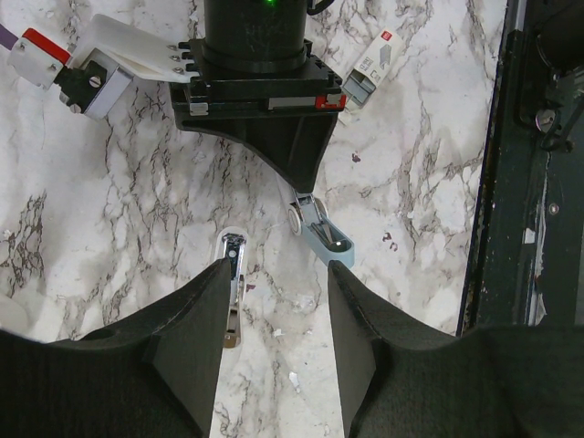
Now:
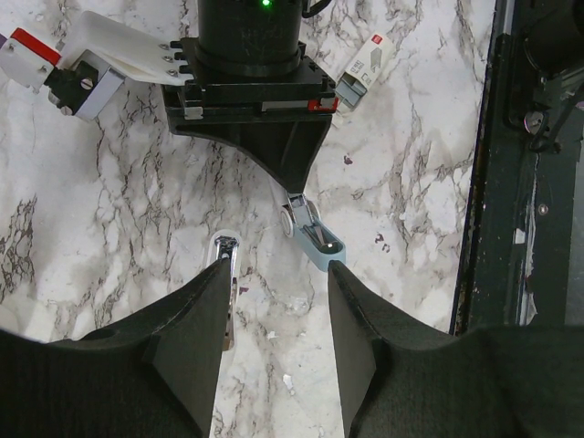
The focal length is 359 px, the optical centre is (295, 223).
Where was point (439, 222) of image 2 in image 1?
[447, 221]
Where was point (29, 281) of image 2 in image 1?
[39, 276]
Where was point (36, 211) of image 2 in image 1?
[46, 207]
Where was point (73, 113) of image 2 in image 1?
[82, 111]
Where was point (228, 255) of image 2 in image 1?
[235, 252]
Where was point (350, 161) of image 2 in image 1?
[358, 159]
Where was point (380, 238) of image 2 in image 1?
[388, 237]
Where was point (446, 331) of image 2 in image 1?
[452, 331]
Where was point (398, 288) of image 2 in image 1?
[405, 287]
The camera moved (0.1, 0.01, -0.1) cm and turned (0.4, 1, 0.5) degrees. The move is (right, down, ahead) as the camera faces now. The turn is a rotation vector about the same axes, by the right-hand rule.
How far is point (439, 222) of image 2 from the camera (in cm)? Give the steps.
In image 1: (447, 221)
Lens distortion: small
Without the rotation = (447, 221) rotated by (-0.4, -1, -0.5) degrees = (440, 222)
Parallax in x = 440 - 439 = 1 px, too small to triangulate
Depth by eye: about 36.0 cm
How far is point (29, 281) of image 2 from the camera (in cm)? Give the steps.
In image 1: (39, 276)
Lens distortion: small
Without the rotation = (39, 276) rotated by (-0.4, -1, -0.5) degrees = (30, 282)
Parallax in x = 30 - 29 = 1 px, too small to triangulate
Depth by eye: about 25.8 cm
